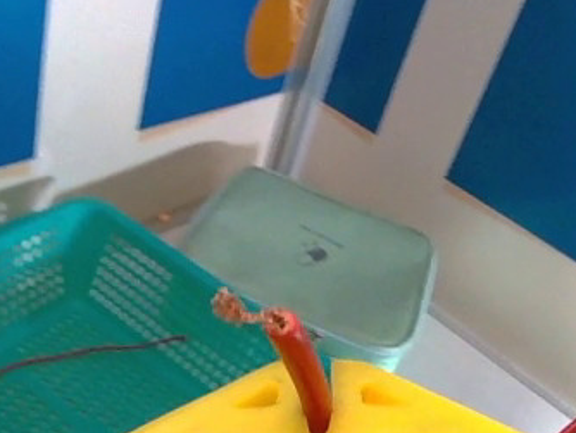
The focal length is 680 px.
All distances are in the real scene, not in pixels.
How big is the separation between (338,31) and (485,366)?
0.456 metres

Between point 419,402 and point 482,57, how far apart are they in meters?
0.756

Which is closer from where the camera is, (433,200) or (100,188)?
(100,188)

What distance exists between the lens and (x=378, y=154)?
0.912 metres

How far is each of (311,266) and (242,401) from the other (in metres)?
0.639

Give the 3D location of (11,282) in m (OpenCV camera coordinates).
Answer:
(-0.253, 0.059, 0.638)

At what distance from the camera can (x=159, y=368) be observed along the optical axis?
66.4cm

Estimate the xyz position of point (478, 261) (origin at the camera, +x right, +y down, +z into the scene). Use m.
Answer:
(0.243, 0.056, 0.864)

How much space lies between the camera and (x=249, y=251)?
711mm

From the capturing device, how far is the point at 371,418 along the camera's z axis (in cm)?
7.7

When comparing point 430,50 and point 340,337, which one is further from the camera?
point 430,50

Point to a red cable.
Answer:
[306, 368]

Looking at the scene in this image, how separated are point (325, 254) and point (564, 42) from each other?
347 millimetres

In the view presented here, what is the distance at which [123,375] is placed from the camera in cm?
65.4

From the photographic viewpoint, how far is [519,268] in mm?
829

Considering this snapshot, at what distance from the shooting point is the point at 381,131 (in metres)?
0.897

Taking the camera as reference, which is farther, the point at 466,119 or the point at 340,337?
the point at 466,119

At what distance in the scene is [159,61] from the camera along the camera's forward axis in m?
0.722
